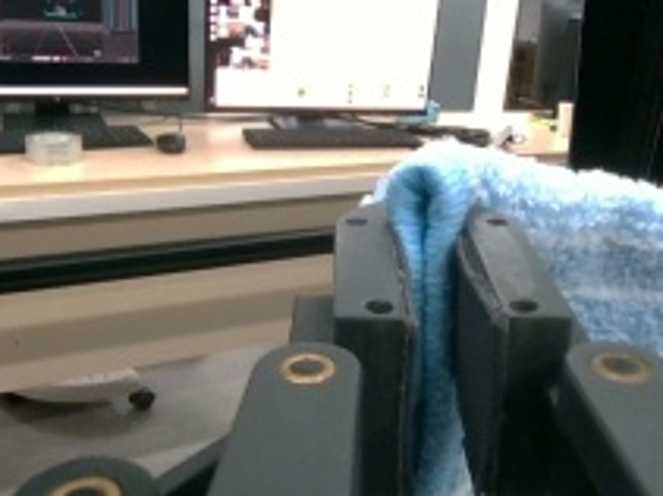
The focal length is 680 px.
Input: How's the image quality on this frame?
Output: Soft and low-res, bright screen washed out
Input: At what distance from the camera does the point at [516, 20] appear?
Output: approx. 5.06 meters
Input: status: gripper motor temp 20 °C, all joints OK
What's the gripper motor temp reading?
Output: 20 °C
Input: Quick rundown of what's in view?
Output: A gripper holding a blue fluffy cloth, with desks, two monitors, keyboards, a mouse and a roll of tape behind it.
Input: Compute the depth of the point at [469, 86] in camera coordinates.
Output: approx. 5.08 meters
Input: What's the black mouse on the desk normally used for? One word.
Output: Pointing
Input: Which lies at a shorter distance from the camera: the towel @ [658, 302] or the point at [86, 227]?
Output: the towel @ [658, 302]
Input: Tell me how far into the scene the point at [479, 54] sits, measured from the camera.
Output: approx. 5.01 meters
